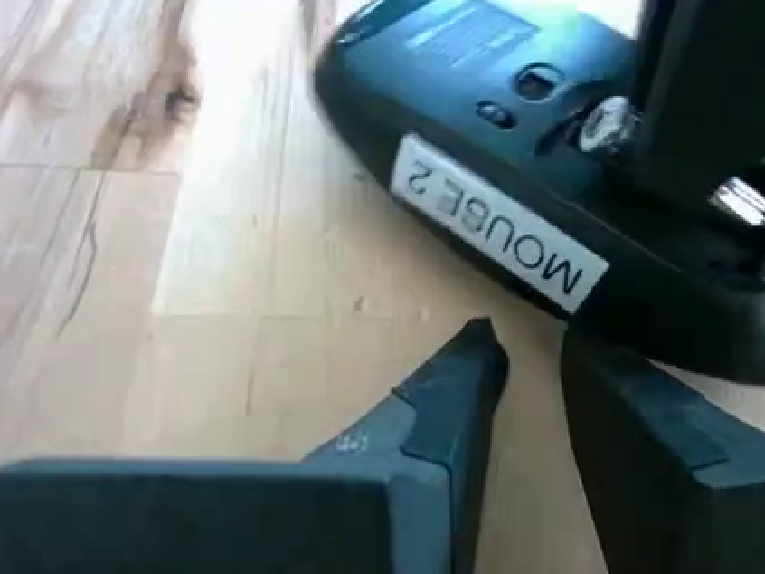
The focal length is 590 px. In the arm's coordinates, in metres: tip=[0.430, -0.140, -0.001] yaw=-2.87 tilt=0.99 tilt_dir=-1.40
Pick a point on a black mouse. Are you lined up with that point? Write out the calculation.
Black mouse: pixel (579, 259)
Going straight down, the gripper lands at: (520, 357)
Offset right in the picture ≈ 0.004 m
Offset up in the picture ≈ 0.005 m
Picture right, in the arm's axes = (cos(yaw), sin(yaw)) = (cos(-2.87), sin(-2.87)) = (-0.963, -0.268)
Picture up, in the arm's axes = (-sin(yaw), cos(yaw)) = (0.268, -0.963)
Move = offset right × picture right + offset up × picture up = 0.004 × (-0.963, -0.268) + 0.005 × (0.268, -0.963) = (-0.003, -0.006) m
Target = tip + move = (0.430, -0.140) + (-0.003, -0.006) = (0.427, -0.146) m
Length of the move = √((-0.003)² + (-0.006)²) = 0.007 m
Lined up (within 0.02 m)? 0.007 < 0.02, so yes
